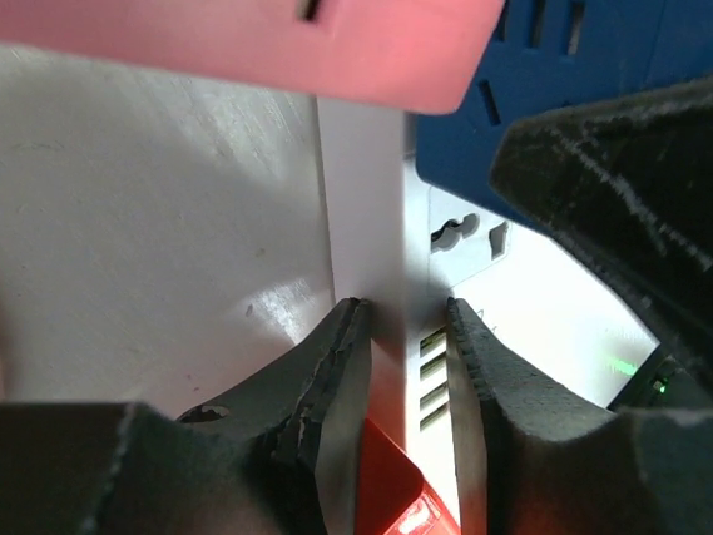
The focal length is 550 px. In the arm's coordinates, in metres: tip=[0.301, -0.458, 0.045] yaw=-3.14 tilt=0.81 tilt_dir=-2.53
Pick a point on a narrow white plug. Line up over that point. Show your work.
Narrow white plug: pixel (375, 238)
Going straight down, the gripper lands at: (404, 305)
Gap right in the picture: about -0.009 m
Gap up in the picture: about 0.023 m
Picture right, in the arm's axes = (cos(yaw), sin(yaw)) = (cos(-3.14), sin(-3.14)) = (-1.000, -0.002)
Picture up, in the arm's axes = (-sin(yaw), cos(yaw)) = (0.002, -1.000)
Move = gap right * picture right + gap up * picture up = -0.009 * (-1.000, -0.002) + 0.023 * (0.002, -1.000) = (0.009, -0.023) m
New position = tip + move = (0.301, -0.458) + (0.009, -0.023) = (0.310, -0.481) m
Length of the move = sqrt(0.009^2 + (-0.023)^2) = 0.025 m
Lined up already (within 0.02 m)? 0.025 >= 0.02, so no
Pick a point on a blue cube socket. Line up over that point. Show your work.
Blue cube socket: pixel (650, 25)
Going straight down, the gripper lands at: (404, 305)
Gap right in the picture: about -0.001 m
Gap up in the picture: about 0.075 m
Picture right, in the arm's axes = (cos(yaw), sin(yaw)) = (cos(-3.14), sin(-3.14)) = (-1.000, -0.002)
Picture up, in the arm's axes = (-sin(yaw), cos(yaw)) = (0.002, -1.000)
Move = gap right * picture right + gap up * picture up = -0.001 * (-1.000, -0.002) + 0.075 * (0.002, -1.000) = (0.001, -0.075) m
New position = tip + move = (0.301, -0.458) + (0.001, -0.075) = (0.302, -0.533) m
Length of the move = sqrt(0.001^2 + (-0.075)^2) = 0.075 m
Lined up already (within 0.02 m)? 0.075 >= 0.02, so no
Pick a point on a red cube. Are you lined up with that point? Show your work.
Red cube: pixel (395, 506)
Going straight down, the gripper lands at: (404, 305)
Gap right in the picture: about -0.026 m
Gap up in the picture: about -0.033 m
Picture right, in the arm's axes = (cos(yaw), sin(yaw)) = (cos(-3.14), sin(-3.14)) = (-1.000, -0.002)
Picture up, in the arm's axes = (-sin(yaw), cos(yaw)) = (0.002, -1.000)
Move = gap right * picture right + gap up * picture up = -0.026 * (-1.000, -0.002) + (-0.033) * (0.002, -1.000) = (0.026, 0.033) m
New position = tip + move = (0.301, -0.458) + (0.026, 0.033) = (0.327, -0.425) m
Length of the move = sqrt(0.026^2 + 0.033^2) = 0.042 m
Lined up (within 0.02 m)? 0.042 >= 0.02, so no
